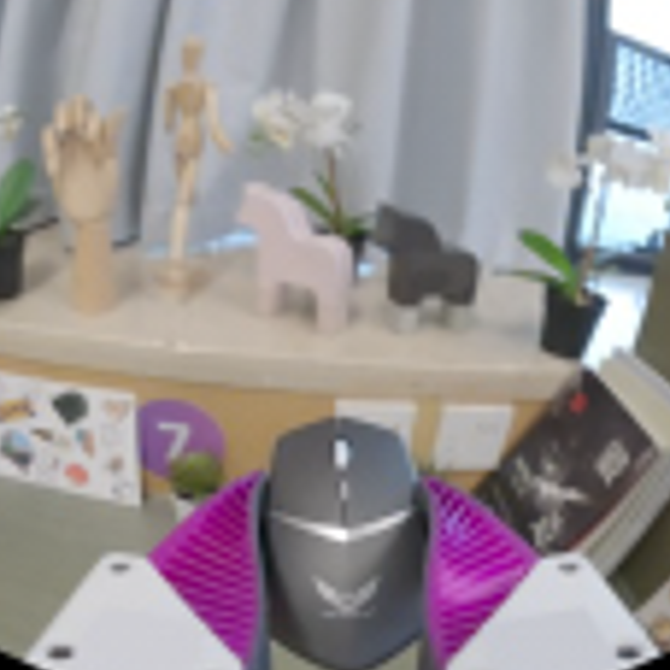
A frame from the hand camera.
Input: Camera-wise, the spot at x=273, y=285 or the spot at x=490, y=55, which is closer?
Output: the spot at x=273, y=285
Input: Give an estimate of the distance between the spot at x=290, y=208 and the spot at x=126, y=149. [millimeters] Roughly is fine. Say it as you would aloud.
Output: three hundred seventy-six millimetres
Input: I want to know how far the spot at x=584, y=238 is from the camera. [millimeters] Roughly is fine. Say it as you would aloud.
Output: one thousand thirty-three millimetres
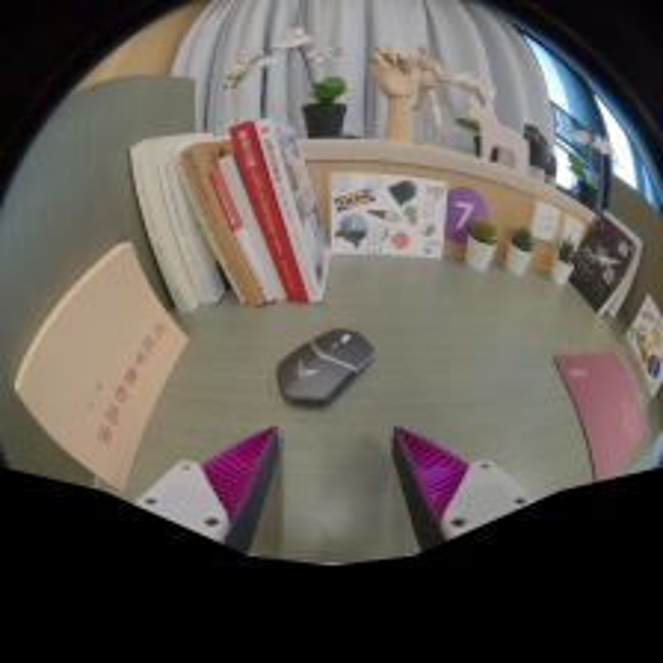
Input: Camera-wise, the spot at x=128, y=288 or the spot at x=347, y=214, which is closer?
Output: the spot at x=128, y=288
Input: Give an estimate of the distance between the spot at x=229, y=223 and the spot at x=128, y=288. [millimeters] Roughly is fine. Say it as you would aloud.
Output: one hundred forty millimetres
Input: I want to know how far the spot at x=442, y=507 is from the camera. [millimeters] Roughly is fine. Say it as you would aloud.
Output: seventy-one millimetres
